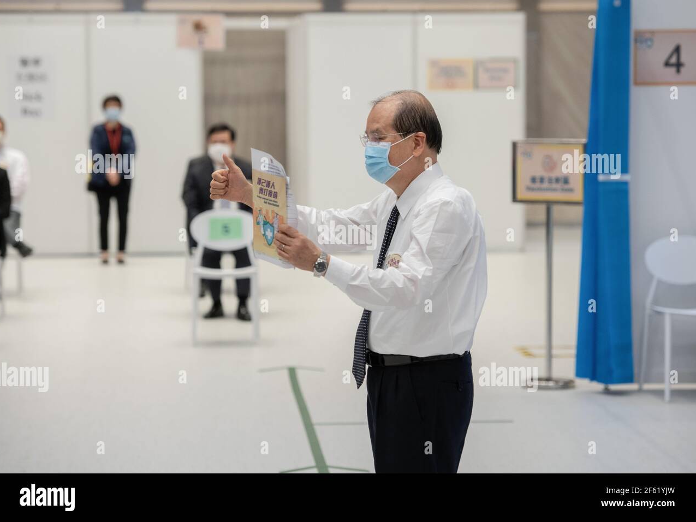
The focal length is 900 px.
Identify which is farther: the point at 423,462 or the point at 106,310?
the point at 106,310

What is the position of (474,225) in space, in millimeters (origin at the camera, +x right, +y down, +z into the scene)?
(323, -91, 2299)

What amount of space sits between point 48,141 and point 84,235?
134 centimetres

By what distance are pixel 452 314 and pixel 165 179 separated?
1036 cm

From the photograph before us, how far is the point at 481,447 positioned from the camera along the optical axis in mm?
4309

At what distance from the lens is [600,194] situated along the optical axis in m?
5.18

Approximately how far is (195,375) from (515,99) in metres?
7.85

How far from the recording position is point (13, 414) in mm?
4858

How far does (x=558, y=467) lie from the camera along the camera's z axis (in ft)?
13.1

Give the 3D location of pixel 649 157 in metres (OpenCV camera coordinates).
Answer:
(1.74, -0.60, 5.19)

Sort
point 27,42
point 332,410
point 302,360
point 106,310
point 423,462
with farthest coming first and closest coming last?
point 27,42 > point 106,310 > point 302,360 > point 332,410 > point 423,462

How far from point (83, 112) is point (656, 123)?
29.1 ft

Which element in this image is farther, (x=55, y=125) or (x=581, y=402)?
(x=55, y=125)

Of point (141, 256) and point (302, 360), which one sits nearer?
point (302, 360)

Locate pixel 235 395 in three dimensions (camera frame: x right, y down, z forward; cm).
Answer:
(-66, 78, 526)

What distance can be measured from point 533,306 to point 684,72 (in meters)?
3.43

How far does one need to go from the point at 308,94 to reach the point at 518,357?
6.82m

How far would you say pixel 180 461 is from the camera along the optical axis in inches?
160

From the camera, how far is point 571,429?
4.59m

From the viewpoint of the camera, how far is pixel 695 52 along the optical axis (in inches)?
204

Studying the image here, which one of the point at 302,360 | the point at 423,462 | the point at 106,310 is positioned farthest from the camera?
the point at 106,310

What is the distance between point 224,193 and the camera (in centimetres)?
258

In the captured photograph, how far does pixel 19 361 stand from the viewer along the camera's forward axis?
6045 millimetres
